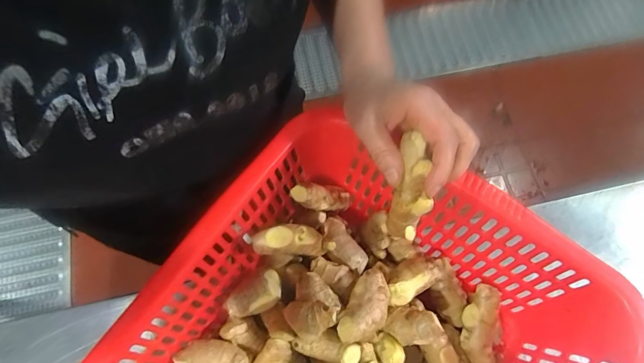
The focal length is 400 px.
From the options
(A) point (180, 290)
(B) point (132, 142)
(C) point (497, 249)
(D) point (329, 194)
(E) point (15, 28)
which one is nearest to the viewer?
(E) point (15, 28)

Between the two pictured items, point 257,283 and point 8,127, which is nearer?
point 8,127

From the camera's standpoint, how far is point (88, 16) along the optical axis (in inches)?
8.32

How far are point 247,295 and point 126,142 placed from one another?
6.66 inches

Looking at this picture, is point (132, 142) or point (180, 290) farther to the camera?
point (180, 290)

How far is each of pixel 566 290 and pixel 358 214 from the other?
0.206 meters

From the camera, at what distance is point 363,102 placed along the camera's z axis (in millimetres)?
311

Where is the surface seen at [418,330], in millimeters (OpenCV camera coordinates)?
(86, 132, 355)

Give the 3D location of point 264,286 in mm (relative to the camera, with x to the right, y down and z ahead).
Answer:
(-51, 94, 357)

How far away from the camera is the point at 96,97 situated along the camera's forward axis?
0.235 metres

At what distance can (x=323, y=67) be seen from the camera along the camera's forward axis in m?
0.542

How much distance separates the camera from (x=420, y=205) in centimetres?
29.0

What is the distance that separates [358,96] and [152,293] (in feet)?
0.710

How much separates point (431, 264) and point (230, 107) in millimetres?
235

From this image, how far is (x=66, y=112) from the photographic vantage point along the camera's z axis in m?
0.227

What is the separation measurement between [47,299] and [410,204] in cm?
134.6

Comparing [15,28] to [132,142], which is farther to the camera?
[132,142]

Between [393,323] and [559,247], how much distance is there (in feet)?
0.501

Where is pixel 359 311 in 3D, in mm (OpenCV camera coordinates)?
(32, 111, 341)

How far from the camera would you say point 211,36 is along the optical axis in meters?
0.243

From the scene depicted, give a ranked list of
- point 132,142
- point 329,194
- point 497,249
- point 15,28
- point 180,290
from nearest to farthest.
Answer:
point 15,28 < point 132,142 < point 180,290 < point 497,249 < point 329,194

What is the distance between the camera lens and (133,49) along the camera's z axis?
9.09 inches

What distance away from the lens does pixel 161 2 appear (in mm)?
222
